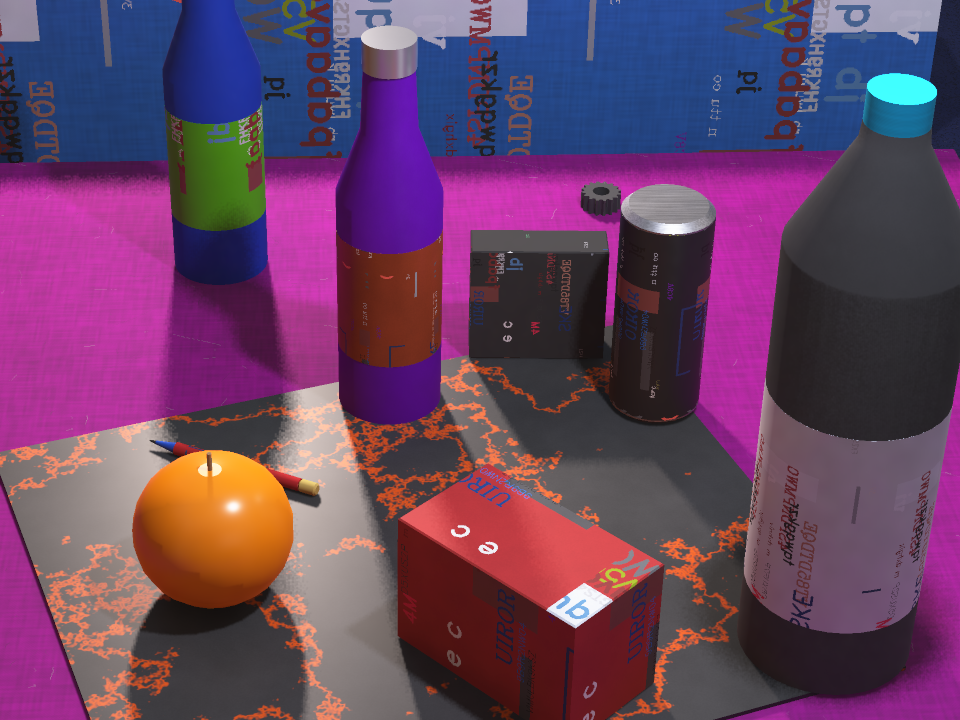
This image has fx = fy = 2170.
Which lies at a shorter distance from the camera: the surface at (616,85) or the box located at (537,294)? Use a full sentence.
Answer:
Looking at the surface at (616,85) and the box located at (537,294), the camera sits closer to the box located at (537,294).
Depth-wise, which is further back, the gear located at (600,198) or the surface at (897,662)? Use a full sentence.
Answer:
In this photo, of the gear located at (600,198) and the surface at (897,662), the more distant one is the gear located at (600,198).
How far does the surface at (693,207) lie from the point of view of this shot? Round it. Use a full sentence.
Answer:
The surface at (693,207) appears at a camera distance of 1.2 m.
Camera-to-surface at (438,144) range? Round it. Use a full sentence.
Answer:
The surface at (438,144) lies at roughly 1.7 m from the camera.
Which has the larger distance to the camera, the bottle located at (389,245) or the surface at (762,429)? Use a full sentence.
Answer:
Of the bottle located at (389,245) and the surface at (762,429), the camera is farther from the bottle located at (389,245).
At what distance from the camera does the surface at (639,673) appear? Round it. Use a full sentence.
Answer:
The estimated depth of the surface at (639,673) from the camera is 1.1 m.
Tell me the distance between the camera and the surface at (256,453). Round it. Use a full sentence.
Answer:
The distance between the lens and the surface at (256,453) is 1.2 m.
distance from the surface at (256,453) to the box located at (537,294)? Round it. Use a full sentence.
Answer:
Going straight from the surface at (256,453) to the box located at (537,294) covers 0.2 m.
